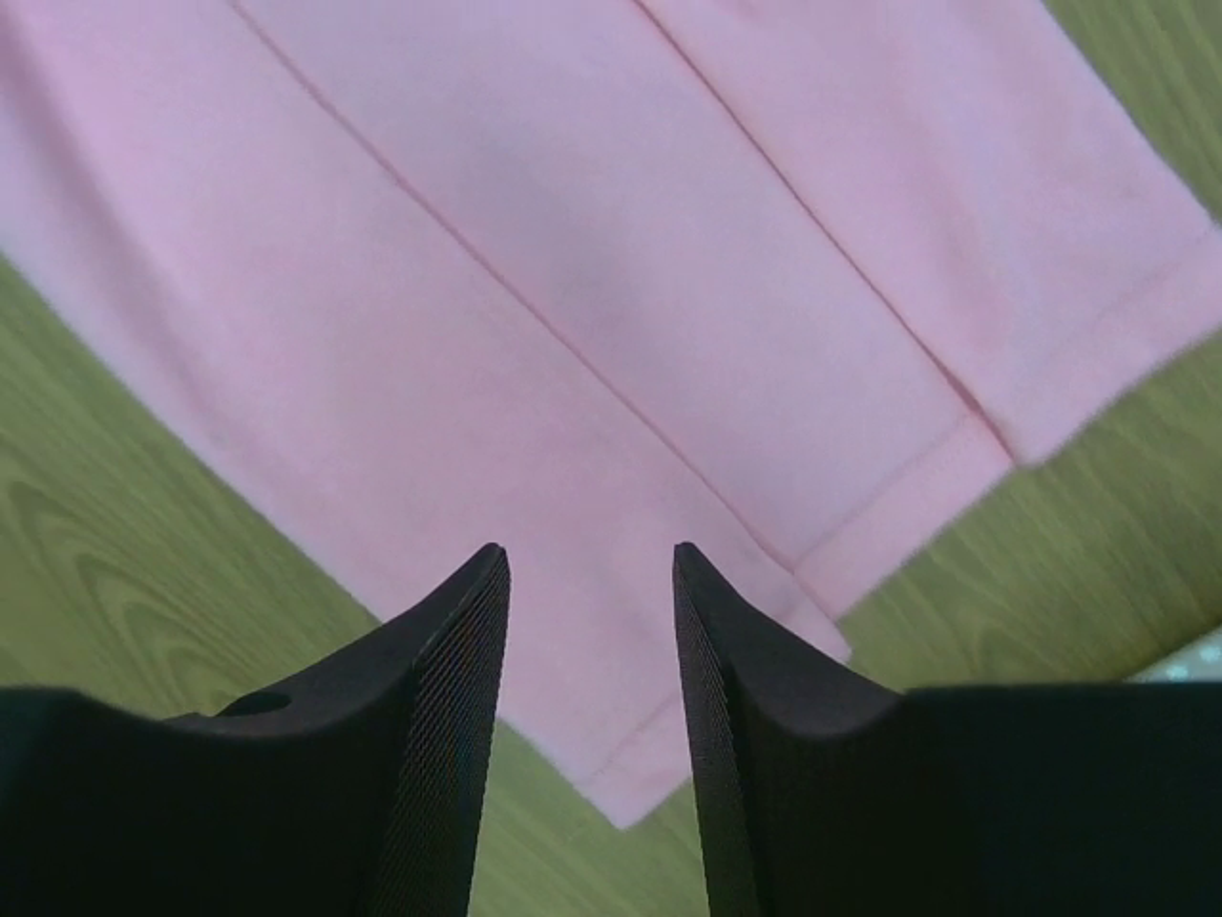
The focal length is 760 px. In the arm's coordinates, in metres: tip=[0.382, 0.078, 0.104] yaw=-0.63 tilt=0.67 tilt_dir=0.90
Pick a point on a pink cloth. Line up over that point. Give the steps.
Pink cloth: at (592, 285)
Going straight down, the gripper lands at: (589, 470)
Error right in the image: about 0.002 m
Error up in the image: about 0.056 m
Image right, in the arm's axes = (cos(yaw), sin(yaw)) = (cos(-0.63), sin(-0.63)) = (0.808, -0.589)
Image up, in the arm's axes = (-sin(yaw), cos(yaw)) = (0.589, 0.808)
Move = error right * image right + error up * image up = 0.002 * (0.808, -0.589) + 0.056 * (0.589, 0.808) = (0.035, 0.044) m
Goal = tip + move = (0.382, 0.078) + (0.035, 0.044) = (0.417, 0.122) m
Length of the move = sqrt(0.035^2 + 0.044^2) = 0.056 m
Lined up before the move (within 0.02 m)? 0.056 >= 0.02, so no
